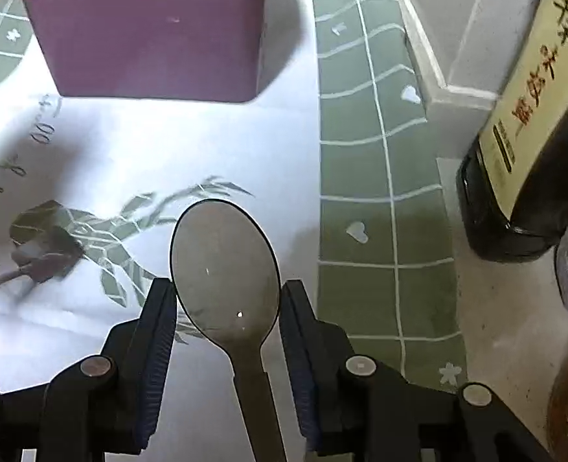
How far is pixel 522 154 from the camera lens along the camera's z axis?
7.38 inches

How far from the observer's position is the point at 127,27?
234 mm

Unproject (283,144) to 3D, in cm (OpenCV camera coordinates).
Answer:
(0.0, -6.1, 28.0)

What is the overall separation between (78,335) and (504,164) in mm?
263

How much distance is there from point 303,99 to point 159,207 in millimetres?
143

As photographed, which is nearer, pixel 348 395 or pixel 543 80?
pixel 348 395

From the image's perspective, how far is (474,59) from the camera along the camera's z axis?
228 millimetres

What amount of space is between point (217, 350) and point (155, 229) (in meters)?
0.087

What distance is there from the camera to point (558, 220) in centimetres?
20.1

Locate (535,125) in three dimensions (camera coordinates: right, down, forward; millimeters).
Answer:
(134, -50, 173)

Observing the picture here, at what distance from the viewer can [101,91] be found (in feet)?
0.934

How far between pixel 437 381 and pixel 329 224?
0.116 metres

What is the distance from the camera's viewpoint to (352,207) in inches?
10.13

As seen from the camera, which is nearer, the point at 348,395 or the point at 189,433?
the point at 348,395

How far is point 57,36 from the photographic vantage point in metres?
0.236

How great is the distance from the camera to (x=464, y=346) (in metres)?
0.203

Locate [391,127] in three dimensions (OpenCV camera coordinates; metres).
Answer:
(0.077, -0.070, 0.266)

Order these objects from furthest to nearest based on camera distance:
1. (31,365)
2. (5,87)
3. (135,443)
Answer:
(5,87) > (31,365) > (135,443)

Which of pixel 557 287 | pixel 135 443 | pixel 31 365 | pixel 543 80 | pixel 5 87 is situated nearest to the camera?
pixel 135 443

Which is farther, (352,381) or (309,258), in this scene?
(309,258)

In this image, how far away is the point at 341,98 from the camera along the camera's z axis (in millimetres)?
299

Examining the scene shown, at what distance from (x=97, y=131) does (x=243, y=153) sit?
0.116 meters

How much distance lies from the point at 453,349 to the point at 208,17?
0.831 ft
